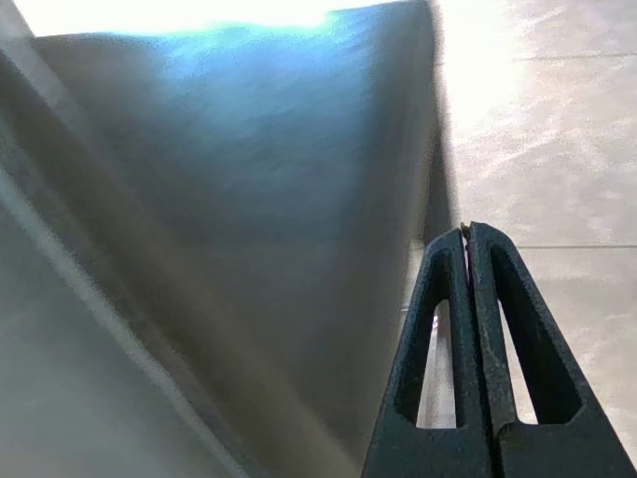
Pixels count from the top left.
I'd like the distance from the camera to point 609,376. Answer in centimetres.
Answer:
around 80.8 cm
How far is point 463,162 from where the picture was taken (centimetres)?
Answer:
around 119.9 cm
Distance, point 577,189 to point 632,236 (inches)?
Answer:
around 6.0 in
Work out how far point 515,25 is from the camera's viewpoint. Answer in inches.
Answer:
around 60.3 in
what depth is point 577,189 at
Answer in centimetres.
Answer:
around 107.8 cm
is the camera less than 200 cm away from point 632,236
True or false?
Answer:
true
